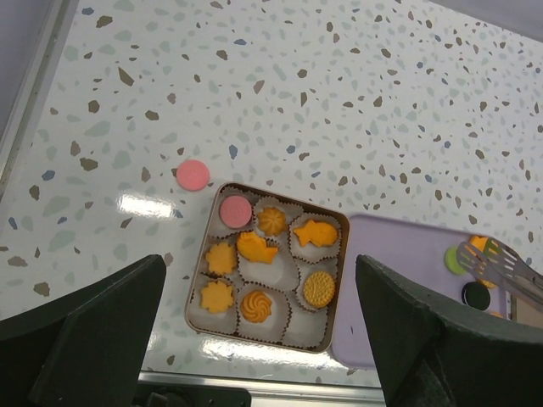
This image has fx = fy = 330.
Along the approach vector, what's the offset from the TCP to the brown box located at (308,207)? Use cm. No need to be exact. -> 22 centimetres
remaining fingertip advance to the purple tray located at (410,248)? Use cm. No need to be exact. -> 22 centimetres
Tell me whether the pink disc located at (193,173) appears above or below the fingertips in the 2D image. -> above
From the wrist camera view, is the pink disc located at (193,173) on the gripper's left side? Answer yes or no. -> yes
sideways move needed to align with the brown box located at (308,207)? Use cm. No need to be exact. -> right 5 centimetres
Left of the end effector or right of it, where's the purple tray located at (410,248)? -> right
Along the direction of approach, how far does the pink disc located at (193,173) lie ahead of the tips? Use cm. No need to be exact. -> 26 centimetres
